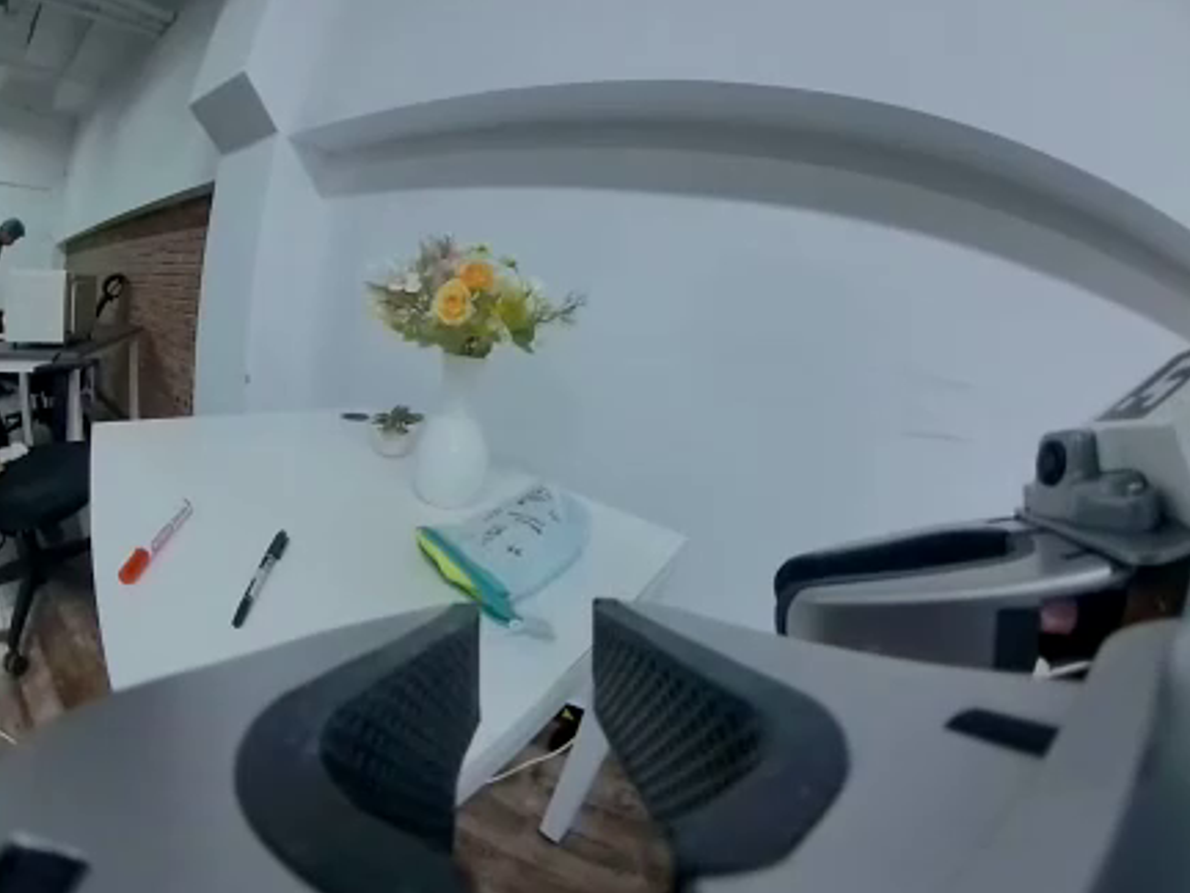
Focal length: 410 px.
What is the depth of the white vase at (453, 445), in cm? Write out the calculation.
Real size: about 19.3 cm
Opposite edges: (448, 506), (461, 355)
Apparent size = sqrt((461 - 448)^2 + (506 - 355)^2) = 152 px
Distance = focal length * real size / apparent size = 410 * 19.3 / 152 = 52.1 cm
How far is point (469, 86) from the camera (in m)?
0.717
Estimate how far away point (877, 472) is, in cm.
61.5
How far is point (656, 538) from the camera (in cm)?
53.8
